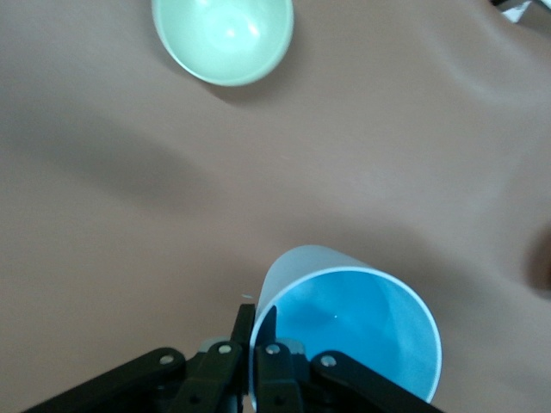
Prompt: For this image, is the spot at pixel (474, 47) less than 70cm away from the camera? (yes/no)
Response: yes

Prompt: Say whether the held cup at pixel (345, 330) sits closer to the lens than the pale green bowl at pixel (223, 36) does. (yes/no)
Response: yes

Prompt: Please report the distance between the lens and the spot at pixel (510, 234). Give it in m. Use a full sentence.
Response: From the lens, the spot at pixel (510, 234) is about 0.485m away.

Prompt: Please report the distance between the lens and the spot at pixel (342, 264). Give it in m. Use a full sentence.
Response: Looking through the camera, the spot at pixel (342, 264) is about 0.134m away.

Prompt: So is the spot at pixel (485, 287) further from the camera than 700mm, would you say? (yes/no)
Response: no

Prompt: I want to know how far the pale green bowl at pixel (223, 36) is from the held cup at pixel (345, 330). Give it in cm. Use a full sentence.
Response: A string stretched from the pale green bowl at pixel (223, 36) to the held cup at pixel (345, 330) would measure 33.6cm.

